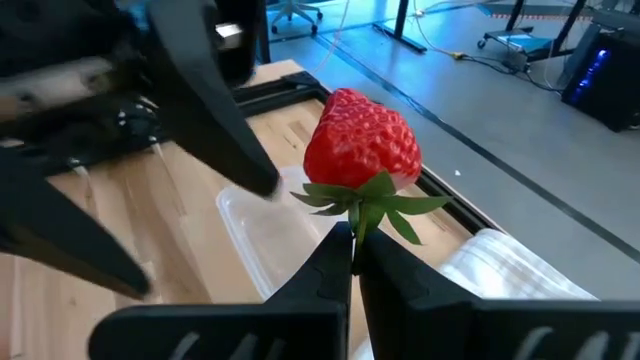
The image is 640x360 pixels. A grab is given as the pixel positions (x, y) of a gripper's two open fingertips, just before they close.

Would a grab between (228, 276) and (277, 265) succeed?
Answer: Yes

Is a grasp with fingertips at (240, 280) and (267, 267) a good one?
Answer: Yes

